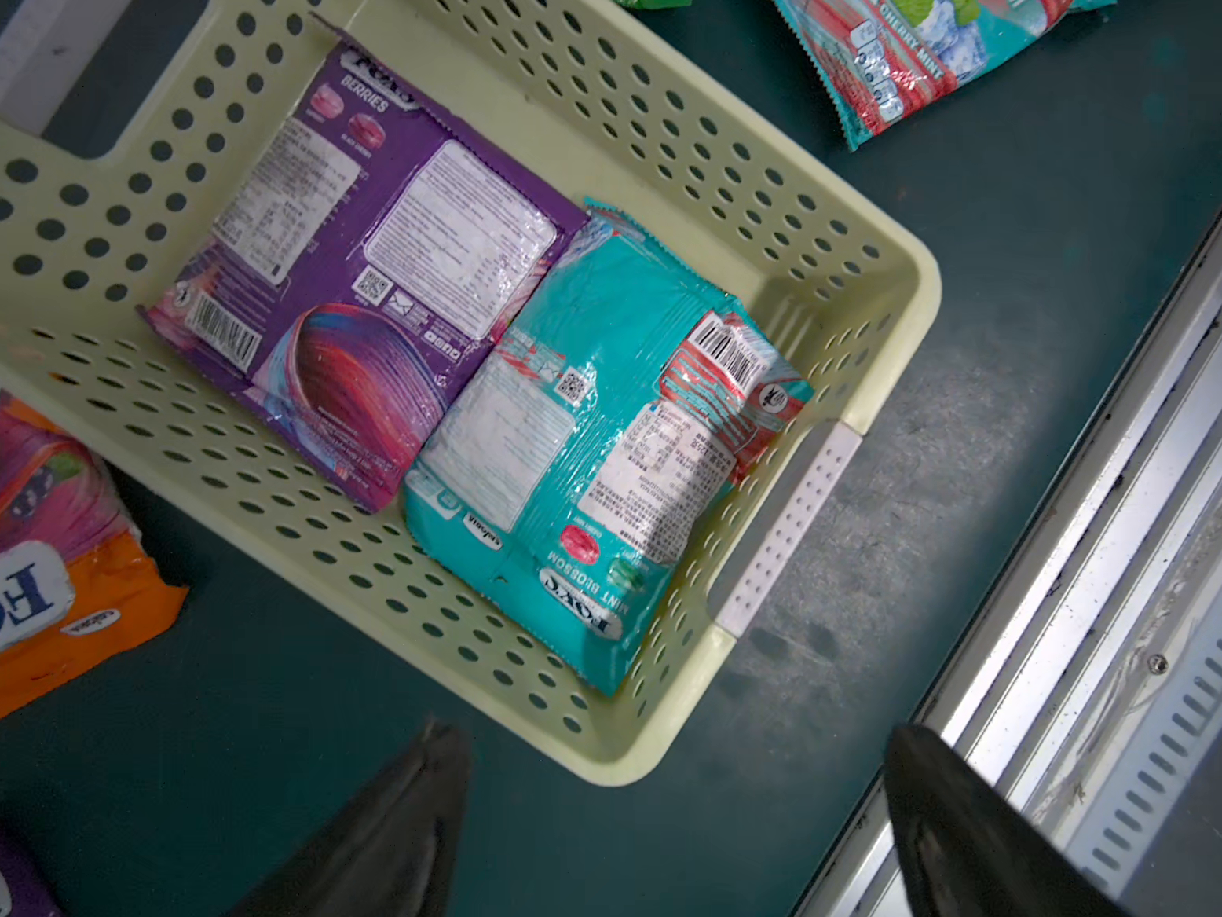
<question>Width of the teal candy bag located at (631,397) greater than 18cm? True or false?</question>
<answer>False.</answer>
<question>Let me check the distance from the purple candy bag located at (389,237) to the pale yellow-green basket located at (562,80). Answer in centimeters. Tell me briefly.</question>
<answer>Around 9.5cm, point to point.</answer>
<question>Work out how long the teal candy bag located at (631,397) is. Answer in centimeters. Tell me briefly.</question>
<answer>I'd guess 15.8cm.</answer>
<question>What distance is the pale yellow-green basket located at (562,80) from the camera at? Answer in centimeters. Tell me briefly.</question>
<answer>22.2cm.</answer>
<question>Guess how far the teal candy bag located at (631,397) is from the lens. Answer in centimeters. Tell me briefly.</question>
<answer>Roughly 22.3cm from the viewpoint.</answer>
